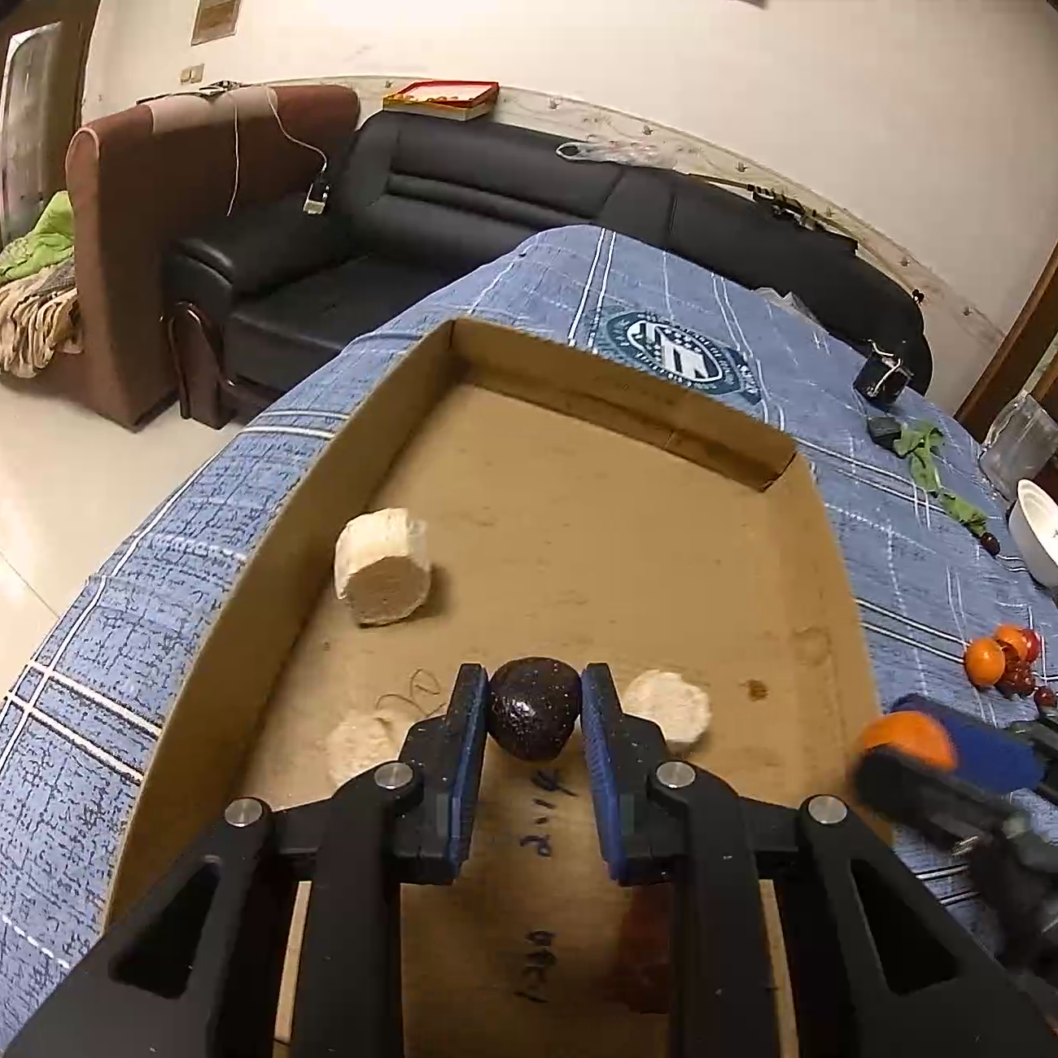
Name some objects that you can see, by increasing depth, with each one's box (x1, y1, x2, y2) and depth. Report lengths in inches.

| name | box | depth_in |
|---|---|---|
| orange fruit | [860, 710, 956, 771] | 3.8 |
| white corn cob piece | [325, 708, 418, 789] | 4.1 |
| white corn cob piece | [334, 508, 431, 625] | 5.5 |
| white corn cob piece | [621, 670, 710, 754] | 5.7 |
| cardboard box | [111, 320, 878, 1056] | 8.5 |
| green cloth | [893, 421, 986, 536] | 16.8 |
| black leather sofa | [164, 112, 931, 426] | 37.3 |

